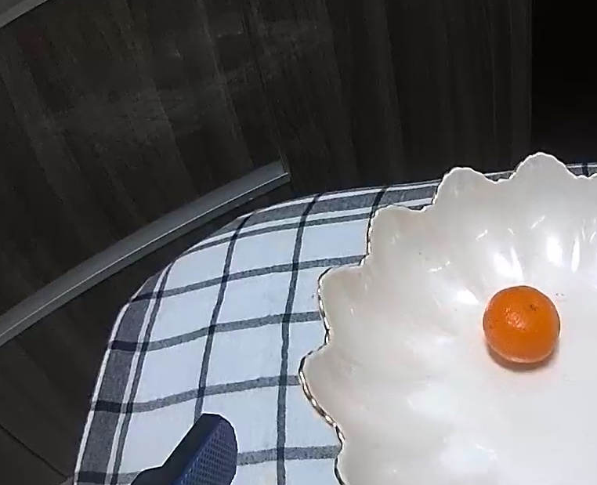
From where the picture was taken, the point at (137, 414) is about 31.8 cm away.
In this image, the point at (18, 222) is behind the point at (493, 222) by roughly 20.9 cm.
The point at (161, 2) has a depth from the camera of 46.8 cm.
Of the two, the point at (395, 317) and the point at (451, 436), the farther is the point at (395, 317).
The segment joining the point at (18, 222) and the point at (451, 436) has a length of 53.4 cm.
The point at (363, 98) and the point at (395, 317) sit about 42.1 cm from each other.
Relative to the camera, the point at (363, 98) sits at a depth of 63.3 cm.
